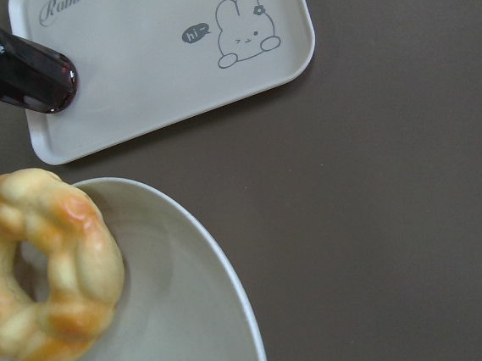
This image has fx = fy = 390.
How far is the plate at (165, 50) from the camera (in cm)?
35.2
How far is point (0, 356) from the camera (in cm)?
19.6
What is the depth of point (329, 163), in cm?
29.8
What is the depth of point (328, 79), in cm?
30.0
